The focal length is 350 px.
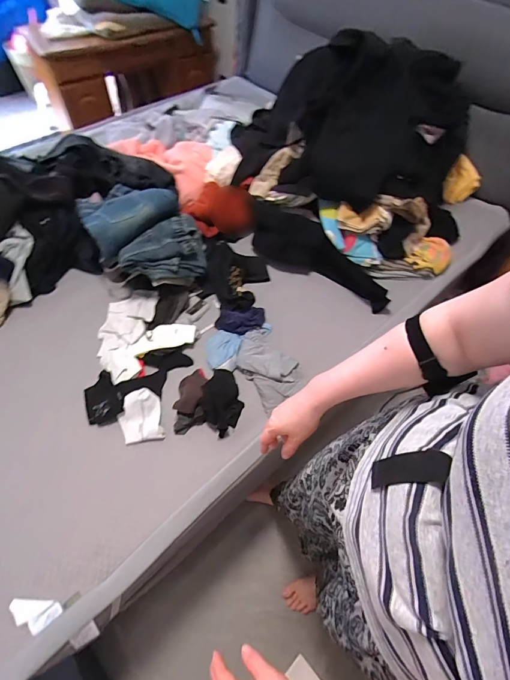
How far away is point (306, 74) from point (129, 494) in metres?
1.396

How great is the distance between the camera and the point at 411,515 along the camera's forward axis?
1.081ft

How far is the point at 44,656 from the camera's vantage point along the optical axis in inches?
26.58

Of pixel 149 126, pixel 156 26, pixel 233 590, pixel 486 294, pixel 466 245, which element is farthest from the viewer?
pixel 156 26

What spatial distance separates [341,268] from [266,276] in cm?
27.1

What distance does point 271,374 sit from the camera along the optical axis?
1.012m

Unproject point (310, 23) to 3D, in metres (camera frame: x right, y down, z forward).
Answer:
(0.283, -1.611, 1.781)

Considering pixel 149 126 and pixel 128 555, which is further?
pixel 149 126

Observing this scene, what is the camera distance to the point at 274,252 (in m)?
1.310

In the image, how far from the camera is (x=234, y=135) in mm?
1499

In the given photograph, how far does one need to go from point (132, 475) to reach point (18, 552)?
0.271 m

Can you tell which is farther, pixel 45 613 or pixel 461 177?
pixel 461 177

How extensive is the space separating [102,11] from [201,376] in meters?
2.111

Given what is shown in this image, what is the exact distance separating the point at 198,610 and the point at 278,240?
130.1cm

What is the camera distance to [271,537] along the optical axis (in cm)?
129.1

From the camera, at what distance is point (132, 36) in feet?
6.247

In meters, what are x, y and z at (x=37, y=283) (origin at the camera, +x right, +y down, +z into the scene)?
(-0.723, -0.186, 1.163)

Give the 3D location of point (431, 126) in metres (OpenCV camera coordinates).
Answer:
(0.591, -0.716, 1.174)

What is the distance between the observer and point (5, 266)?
1095 mm

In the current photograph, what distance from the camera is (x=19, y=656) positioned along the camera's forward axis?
0.668 meters

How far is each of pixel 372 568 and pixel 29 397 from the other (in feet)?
3.061

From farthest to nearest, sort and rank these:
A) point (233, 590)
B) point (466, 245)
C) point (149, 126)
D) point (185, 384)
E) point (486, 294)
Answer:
1. point (149, 126)
2. point (466, 245)
3. point (233, 590)
4. point (185, 384)
5. point (486, 294)

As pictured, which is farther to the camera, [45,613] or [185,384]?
[185,384]
